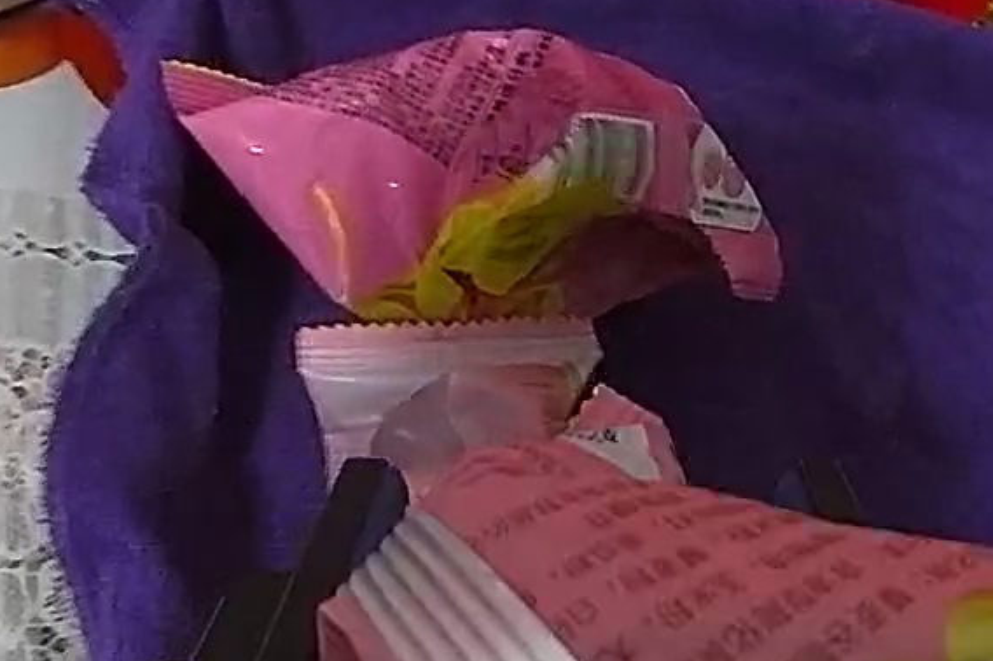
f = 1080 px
compared to the purple cloth at <892, 133>, the large pink snack packet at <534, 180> is more to the left in this shot.
the large pink snack packet is the destination; in depth from the camera, the purple cloth at <892, 133> goes closer
